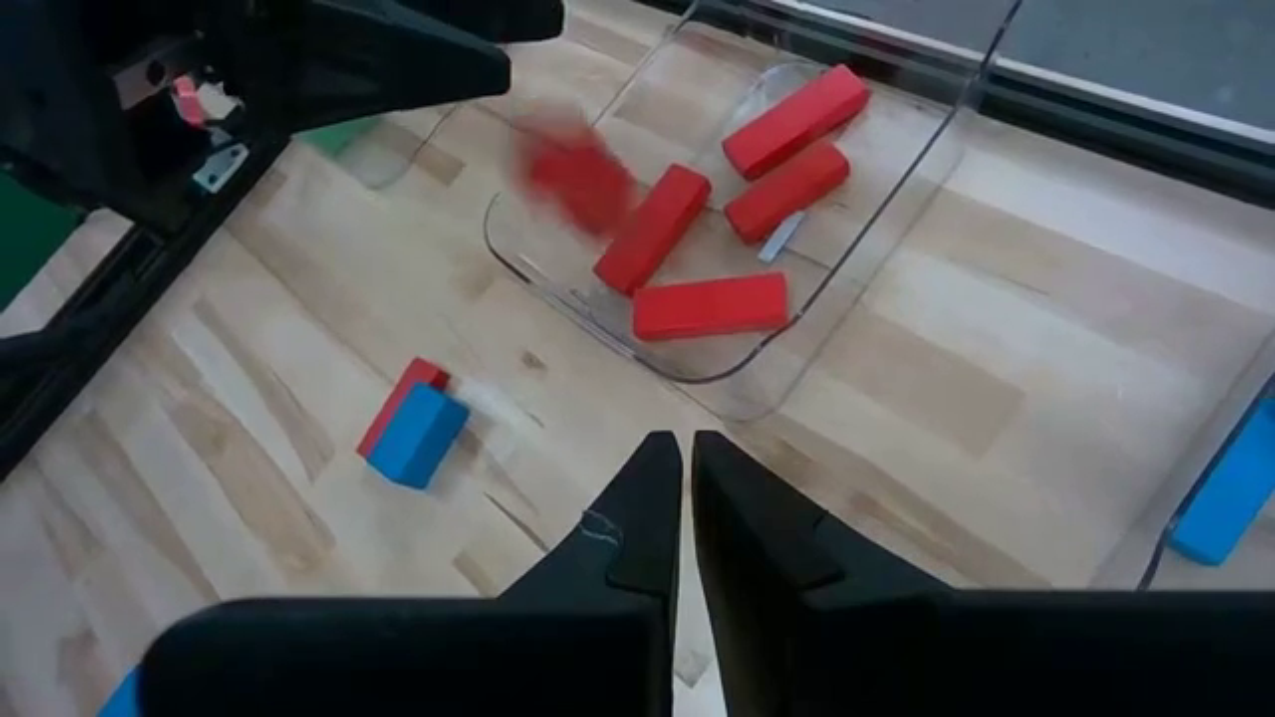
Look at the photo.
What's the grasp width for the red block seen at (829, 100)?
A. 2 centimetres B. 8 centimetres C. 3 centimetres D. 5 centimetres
C. 3 centimetres

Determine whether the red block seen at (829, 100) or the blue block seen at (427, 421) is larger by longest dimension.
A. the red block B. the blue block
A. the red block

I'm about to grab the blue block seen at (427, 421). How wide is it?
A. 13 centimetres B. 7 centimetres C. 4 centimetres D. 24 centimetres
C. 4 centimetres

